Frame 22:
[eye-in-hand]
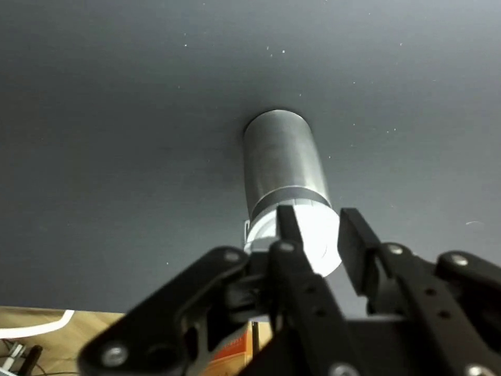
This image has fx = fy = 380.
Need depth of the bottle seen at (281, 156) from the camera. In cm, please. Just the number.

40.1

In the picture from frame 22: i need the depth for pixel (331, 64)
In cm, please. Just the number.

48.5

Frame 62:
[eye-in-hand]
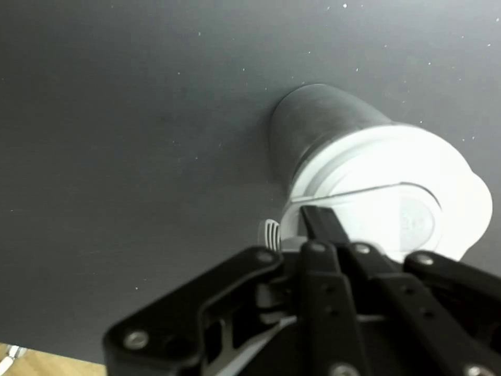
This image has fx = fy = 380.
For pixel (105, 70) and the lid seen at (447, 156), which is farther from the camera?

pixel (105, 70)

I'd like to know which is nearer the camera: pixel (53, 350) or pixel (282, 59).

pixel (282, 59)

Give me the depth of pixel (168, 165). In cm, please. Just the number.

41.7

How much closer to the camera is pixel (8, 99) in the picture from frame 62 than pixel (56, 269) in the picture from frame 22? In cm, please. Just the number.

25.2

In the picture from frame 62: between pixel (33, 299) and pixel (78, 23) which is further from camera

pixel (33, 299)

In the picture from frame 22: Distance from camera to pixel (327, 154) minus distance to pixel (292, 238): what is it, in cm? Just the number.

41.2

